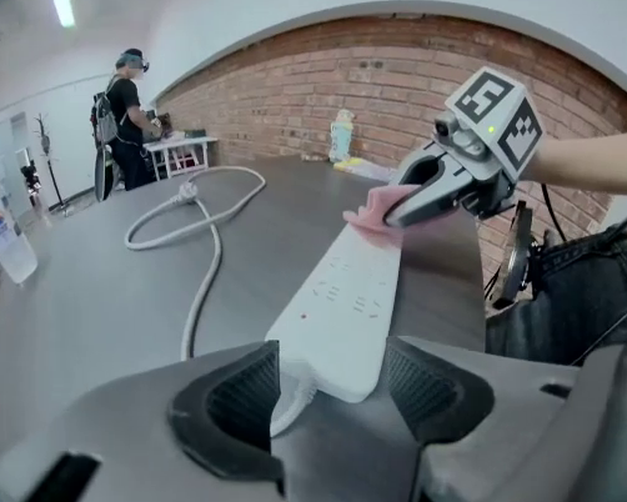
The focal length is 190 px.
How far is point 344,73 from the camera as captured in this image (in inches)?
26.99

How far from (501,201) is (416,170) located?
0.106 m

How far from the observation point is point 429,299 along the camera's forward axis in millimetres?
204

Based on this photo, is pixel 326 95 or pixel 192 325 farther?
pixel 326 95

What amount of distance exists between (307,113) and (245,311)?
43.26 inches

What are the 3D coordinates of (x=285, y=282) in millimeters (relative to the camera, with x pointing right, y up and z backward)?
(-33, -37, -216)

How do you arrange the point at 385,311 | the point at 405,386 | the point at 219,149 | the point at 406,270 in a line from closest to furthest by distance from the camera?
the point at 405,386, the point at 385,311, the point at 406,270, the point at 219,149

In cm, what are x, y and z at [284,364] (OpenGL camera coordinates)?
(-2.2, -8.0, -12.2)

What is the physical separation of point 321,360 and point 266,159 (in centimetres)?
82.4

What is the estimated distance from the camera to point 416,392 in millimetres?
58

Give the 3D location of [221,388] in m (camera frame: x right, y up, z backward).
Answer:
(-0.030, -0.044, -0.051)

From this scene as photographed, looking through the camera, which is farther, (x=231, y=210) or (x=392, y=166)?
(x=392, y=166)

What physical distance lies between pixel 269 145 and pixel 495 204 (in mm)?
1347

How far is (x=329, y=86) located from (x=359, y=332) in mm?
1088

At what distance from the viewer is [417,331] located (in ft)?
0.551

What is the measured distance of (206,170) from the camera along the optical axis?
0.573 m

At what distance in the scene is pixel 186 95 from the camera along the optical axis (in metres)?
1.712

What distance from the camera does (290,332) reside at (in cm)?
13.6

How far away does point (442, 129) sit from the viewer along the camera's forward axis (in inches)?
6.03

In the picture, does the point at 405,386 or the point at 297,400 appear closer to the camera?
the point at 405,386

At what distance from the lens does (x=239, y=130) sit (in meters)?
1.341

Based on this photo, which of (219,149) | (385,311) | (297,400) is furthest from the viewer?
(219,149)

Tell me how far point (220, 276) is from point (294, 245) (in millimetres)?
109
